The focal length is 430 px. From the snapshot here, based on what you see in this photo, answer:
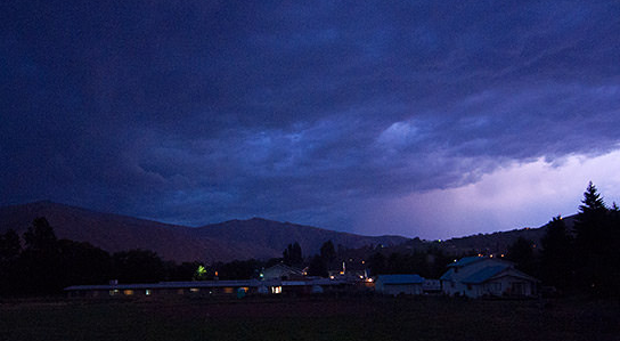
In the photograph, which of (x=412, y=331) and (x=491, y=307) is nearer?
(x=412, y=331)

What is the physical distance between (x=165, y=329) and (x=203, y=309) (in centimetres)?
1649

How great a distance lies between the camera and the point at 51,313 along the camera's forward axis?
39939mm

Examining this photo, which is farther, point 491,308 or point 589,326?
point 491,308

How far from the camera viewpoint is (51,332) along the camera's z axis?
25.7 m

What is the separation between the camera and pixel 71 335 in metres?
24.3

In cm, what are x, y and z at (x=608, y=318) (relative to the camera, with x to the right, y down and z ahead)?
(1906, 949, 2780)

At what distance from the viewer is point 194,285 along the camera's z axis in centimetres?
7457

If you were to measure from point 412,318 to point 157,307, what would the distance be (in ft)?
93.3

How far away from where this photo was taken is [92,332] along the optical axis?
25.6 metres

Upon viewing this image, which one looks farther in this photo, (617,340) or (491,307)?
(491,307)

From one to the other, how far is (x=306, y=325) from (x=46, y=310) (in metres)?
30.5

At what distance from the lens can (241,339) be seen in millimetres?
22081

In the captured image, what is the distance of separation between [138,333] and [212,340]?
18.8 ft

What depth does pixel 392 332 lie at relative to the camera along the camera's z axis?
77.3 feet

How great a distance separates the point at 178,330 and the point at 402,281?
49904mm

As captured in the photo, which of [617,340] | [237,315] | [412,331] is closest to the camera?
[617,340]

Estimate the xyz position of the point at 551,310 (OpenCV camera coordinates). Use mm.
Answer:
(18970, 11049, 34150)

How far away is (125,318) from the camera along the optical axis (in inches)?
1329

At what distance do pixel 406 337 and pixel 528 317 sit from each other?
13136 mm

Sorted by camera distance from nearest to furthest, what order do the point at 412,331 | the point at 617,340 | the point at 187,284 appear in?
the point at 617,340 → the point at 412,331 → the point at 187,284

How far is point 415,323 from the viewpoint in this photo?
27.8 meters

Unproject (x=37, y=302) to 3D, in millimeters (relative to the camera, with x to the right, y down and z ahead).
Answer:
(-36973, 17925, 57942)
